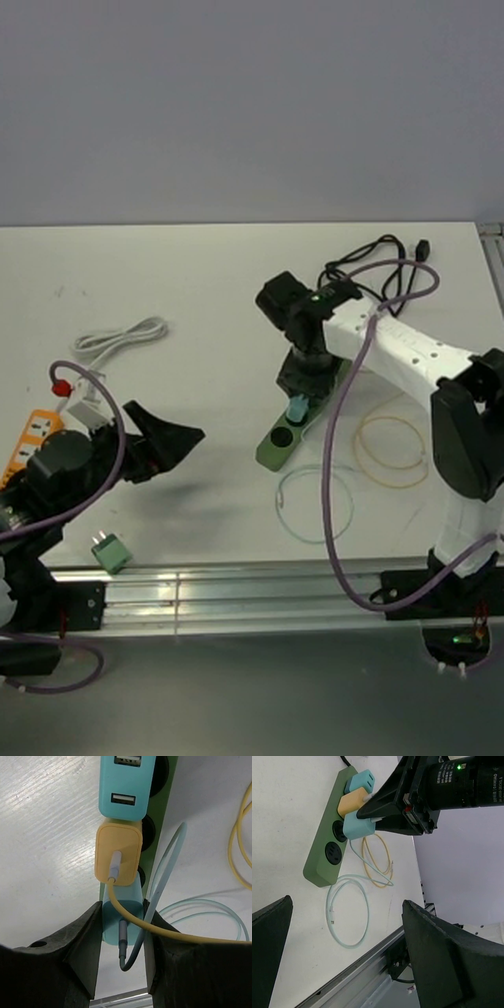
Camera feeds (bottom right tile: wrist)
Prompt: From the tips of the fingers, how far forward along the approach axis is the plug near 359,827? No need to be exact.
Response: 177 millimeters along the approach axis.

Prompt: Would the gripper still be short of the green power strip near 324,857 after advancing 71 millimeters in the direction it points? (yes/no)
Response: yes

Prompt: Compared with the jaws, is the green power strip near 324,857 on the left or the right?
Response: Left, that's it.

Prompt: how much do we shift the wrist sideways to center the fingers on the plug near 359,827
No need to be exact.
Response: 9 millimeters to the right, more or less.

